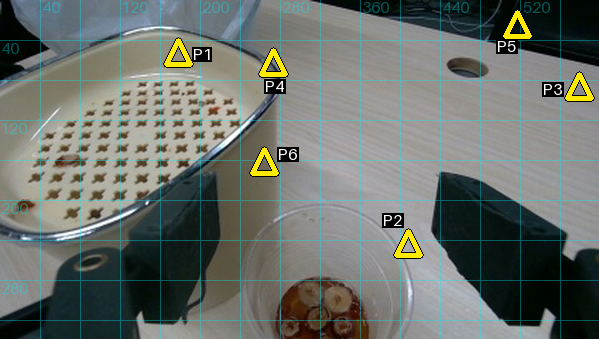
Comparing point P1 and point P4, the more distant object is point P4.
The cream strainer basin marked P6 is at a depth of 163mm.
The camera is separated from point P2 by 235mm.
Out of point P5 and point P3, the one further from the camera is point P5.
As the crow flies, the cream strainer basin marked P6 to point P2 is 139mm.
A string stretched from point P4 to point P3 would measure 372mm.
